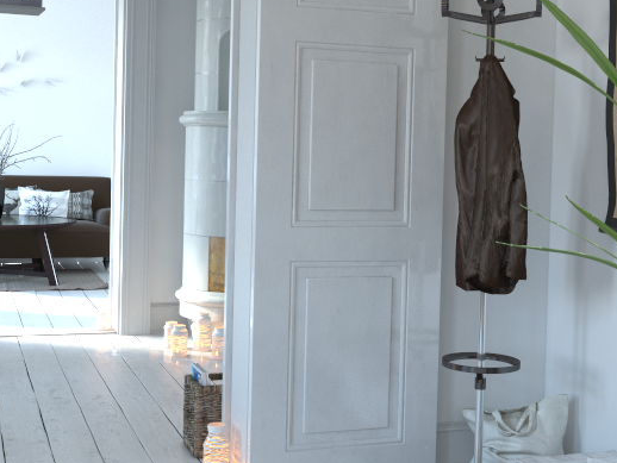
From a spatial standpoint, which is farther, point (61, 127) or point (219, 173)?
point (61, 127)

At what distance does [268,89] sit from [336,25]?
0.32 m

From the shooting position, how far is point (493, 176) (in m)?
3.24

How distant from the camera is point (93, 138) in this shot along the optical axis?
10207 mm

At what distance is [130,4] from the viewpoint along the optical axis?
6249mm

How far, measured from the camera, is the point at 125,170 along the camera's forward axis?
20.7 feet

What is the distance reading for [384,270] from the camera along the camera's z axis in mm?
3576

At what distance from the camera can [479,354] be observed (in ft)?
11.2

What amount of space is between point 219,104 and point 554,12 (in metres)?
3.80

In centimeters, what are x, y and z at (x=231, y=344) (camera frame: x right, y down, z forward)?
(-27, 40, 380)

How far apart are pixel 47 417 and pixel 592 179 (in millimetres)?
2415

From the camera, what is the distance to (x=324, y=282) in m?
3.51

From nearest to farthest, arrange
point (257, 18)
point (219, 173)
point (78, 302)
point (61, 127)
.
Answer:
point (257, 18)
point (219, 173)
point (78, 302)
point (61, 127)

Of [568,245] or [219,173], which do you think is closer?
[568,245]

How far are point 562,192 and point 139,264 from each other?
3.27m

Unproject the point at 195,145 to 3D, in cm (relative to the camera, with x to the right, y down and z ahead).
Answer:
(-65, -49, 607)

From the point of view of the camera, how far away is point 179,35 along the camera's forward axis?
640cm

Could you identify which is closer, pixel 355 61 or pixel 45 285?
pixel 355 61

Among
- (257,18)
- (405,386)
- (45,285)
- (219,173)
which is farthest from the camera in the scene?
(45,285)

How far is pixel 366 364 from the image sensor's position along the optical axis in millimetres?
3574

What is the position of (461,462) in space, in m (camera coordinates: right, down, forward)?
(0.55, 0.82, 3.79)

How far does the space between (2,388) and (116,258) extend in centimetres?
165

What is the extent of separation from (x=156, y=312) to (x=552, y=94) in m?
3.38
